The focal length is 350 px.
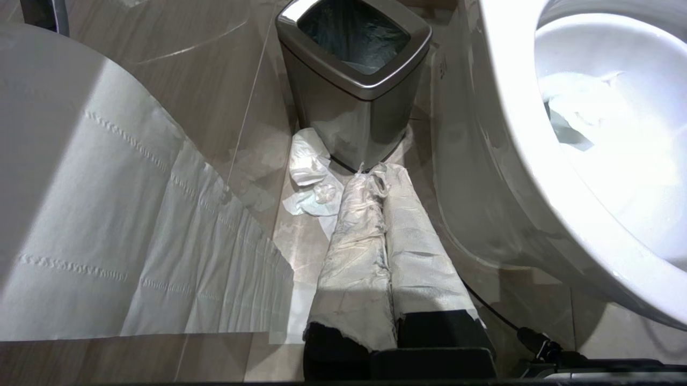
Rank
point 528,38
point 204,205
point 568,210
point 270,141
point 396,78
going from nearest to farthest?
1. point 204,205
2. point 568,210
3. point 528,38
4. point 396,78
5. point 270,141

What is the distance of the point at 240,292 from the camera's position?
294 millimetres

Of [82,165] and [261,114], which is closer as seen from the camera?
[82,165]

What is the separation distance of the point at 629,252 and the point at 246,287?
325 mm

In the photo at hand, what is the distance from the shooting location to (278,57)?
0.60 meters

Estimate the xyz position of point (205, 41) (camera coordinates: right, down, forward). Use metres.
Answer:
(-0.146, -0.162, 0.361)

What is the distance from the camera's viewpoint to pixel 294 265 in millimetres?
691

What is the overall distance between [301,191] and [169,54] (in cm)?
45.2

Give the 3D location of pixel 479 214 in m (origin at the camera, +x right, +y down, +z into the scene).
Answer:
(0.231, 0.030, 0.604)

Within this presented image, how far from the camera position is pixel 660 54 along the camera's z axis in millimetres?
463

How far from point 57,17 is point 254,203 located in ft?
1.35

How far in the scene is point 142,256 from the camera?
0.15m

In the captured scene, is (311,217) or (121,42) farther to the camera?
(311,217)

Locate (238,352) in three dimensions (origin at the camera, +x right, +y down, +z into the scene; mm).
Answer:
(-174, 253, 567)

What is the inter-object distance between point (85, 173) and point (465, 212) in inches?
24.17

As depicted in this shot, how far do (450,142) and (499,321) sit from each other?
0.35 m

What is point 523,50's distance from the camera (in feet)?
1.20

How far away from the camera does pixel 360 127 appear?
0.59 meters

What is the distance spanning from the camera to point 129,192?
139mm

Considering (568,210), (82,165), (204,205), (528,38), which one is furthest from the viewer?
(528,38)

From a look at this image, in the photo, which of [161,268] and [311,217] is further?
[311,217]

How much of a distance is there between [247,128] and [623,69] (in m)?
0.54

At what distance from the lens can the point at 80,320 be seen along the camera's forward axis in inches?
4.90
